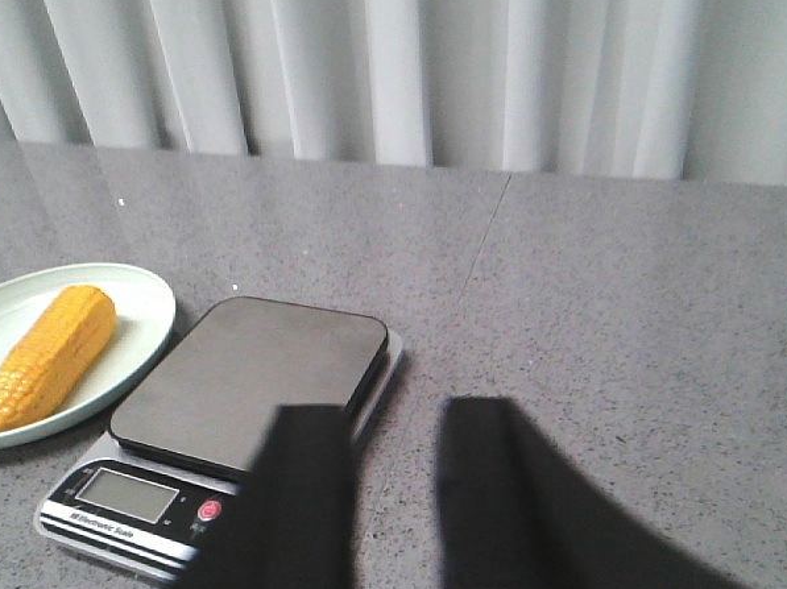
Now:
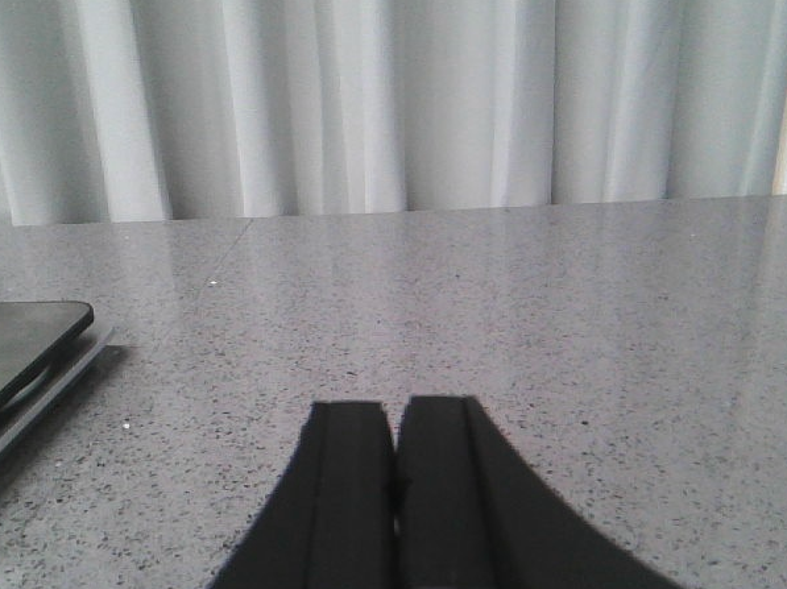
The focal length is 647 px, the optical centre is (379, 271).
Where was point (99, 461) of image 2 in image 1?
[400, 497]
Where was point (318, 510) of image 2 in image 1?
on the gripper
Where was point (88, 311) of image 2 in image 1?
[385, 334]
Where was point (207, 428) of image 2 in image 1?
hidden
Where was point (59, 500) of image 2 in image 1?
[375, 534]
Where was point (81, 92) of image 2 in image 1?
[359, 34]
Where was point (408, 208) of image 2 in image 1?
[682, 173]
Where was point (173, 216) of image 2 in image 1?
[433, 159]
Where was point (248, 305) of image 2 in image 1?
[513, 313]
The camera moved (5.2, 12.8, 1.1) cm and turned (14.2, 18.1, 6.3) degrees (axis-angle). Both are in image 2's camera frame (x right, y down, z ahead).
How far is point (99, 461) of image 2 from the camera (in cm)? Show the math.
In image 1: (400, 497)
Lens distortion: small
Corrected for the turn = (400, 497) rotated by (-14.2, -18.1, -6.3) degrees = (218, 720)
Disparity in y = 720 − 461 = 259 px
Pixels from centre = 720 − 271 = 449 px
Depth = (focal length × move down − pixels from centre × move ahead) ÷ disparity = (647 × 12.8 − 449 × 1.1) ÷ 259 = (8281.6 − 493.9) ÷ 259 = 7787.7 ÷ 259 = 30.1 cm
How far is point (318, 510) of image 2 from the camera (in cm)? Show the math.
In image 1: it moves with the camera, so can't triangulate
Depth by eye ≈ 8.0 cm
